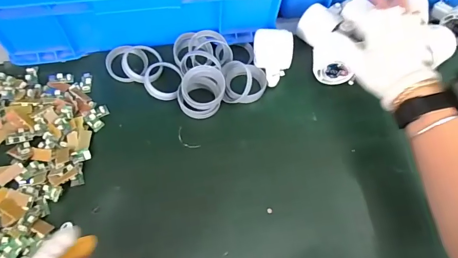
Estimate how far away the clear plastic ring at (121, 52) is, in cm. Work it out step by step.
Edge pixels: (105, 64), (148, 64)
True size ≈ 6.3 cm
Apparent size = 148 - 105 = 43 px
Focal length ≈ 350 px
Depth = focal length · true size / apparent size = 350 · 6.3 / 43 = 51.3 cm
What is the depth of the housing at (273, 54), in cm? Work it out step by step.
Edge pixels: (273, 28), (273, 87)
True size ≈ 8.7 cm
Apparent size = 87 - 28 = 59 px
Depth = focal length · true size / apparent size = 350 · 8.7 / 59 = 51.6 cm
